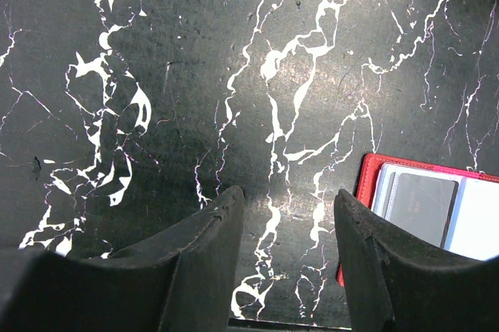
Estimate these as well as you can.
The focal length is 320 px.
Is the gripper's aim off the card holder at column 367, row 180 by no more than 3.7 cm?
No.
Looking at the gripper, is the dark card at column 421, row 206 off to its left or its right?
For the dark card at column 421, row 206, it's right.
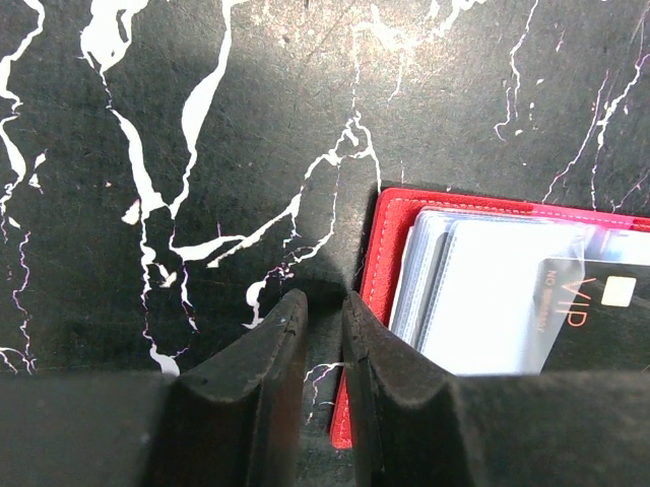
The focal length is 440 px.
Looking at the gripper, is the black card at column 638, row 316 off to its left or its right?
For the black card at column 638, row 316, it's right.
